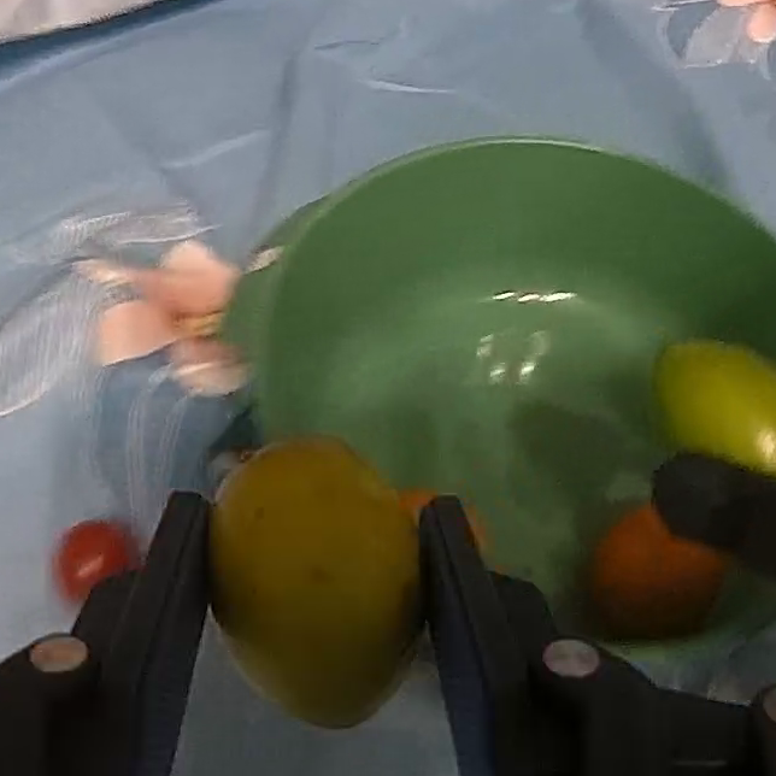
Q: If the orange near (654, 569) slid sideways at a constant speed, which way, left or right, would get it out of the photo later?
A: left
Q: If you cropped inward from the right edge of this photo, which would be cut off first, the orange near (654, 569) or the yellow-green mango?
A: the orange
